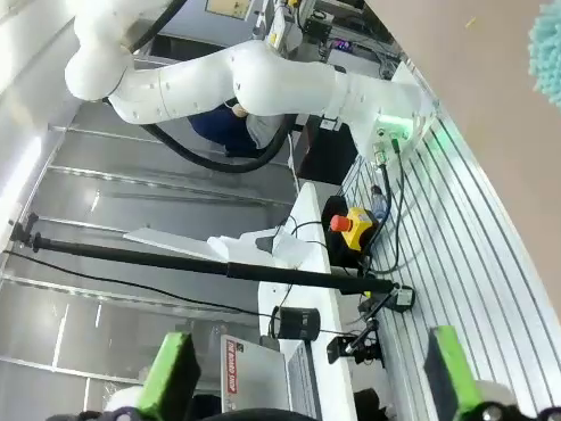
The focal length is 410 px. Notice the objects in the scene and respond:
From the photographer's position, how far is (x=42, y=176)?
336.8 cm

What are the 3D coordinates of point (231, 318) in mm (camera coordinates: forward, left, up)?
(3463, 429, -926)

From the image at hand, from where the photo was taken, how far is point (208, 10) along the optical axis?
10.010ft

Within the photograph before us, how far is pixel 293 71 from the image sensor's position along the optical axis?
769 millimetres

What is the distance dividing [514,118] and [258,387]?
34.51 inches

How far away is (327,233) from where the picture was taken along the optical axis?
3.447 ft

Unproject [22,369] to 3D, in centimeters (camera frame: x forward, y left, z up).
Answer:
(244.1, 190.5, -113.2)

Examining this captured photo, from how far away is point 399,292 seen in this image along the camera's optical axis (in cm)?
75.2

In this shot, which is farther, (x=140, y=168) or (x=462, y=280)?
(x=140, y=168)

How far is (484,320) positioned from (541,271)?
265 millimetres

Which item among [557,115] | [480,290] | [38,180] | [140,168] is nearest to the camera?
[557,115]

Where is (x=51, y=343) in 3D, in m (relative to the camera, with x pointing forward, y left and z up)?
(2.652, 1.727, -0.972)

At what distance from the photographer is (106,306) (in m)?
3.031

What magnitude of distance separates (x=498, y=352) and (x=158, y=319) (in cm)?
302.7

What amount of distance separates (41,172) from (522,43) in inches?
152.74

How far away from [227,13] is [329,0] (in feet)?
3.763

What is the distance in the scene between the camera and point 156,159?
161.64 inches

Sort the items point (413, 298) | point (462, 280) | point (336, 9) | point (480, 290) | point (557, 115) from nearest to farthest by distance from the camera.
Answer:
point (557, 115) → point (480, 290) → point (462, 280) → point (413, 298) → point (336, 9)

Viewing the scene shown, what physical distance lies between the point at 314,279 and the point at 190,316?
9.552 feet

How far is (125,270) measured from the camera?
11.124 ft

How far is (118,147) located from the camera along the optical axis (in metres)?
3.989

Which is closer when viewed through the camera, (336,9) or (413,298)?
(413,298)

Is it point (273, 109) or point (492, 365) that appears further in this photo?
point (273, 109)
